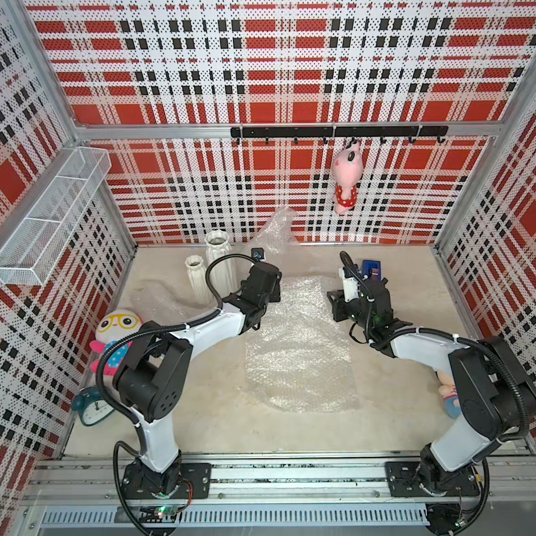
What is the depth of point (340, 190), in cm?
98.8
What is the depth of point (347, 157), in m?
0.916
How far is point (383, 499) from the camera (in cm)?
73.1
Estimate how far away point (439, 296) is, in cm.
109.5
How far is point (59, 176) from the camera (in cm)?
80.3
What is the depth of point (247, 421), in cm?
84.0
